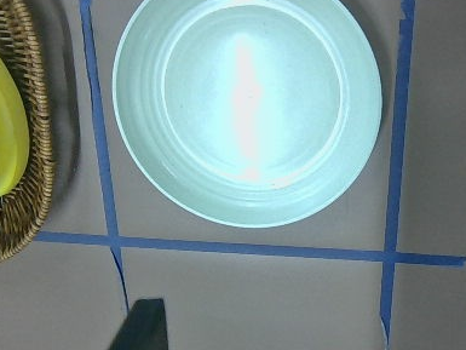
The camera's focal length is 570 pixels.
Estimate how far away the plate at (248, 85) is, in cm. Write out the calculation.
Real span ≈ 19.6 cm
Edges: (113, 93), (380, 93)
Span in the image = 380 − 113 = 267 px
Distance = focal length × real span ÷ span in the image = 570 × 19.6 ÷ 267 = 41.8 cm
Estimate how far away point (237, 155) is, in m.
0.441
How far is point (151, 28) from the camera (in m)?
0.404
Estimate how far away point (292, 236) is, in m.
0.470
